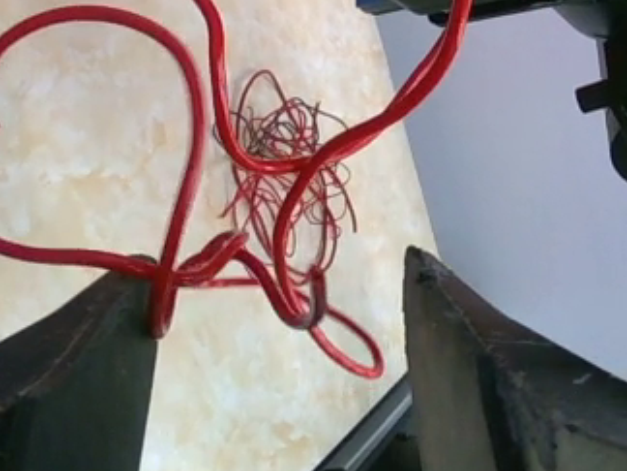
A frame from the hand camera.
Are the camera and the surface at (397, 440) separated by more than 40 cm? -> yes
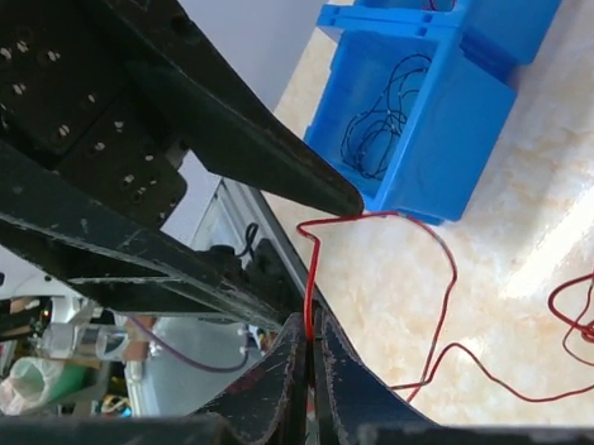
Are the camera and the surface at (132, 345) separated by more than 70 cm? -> yes
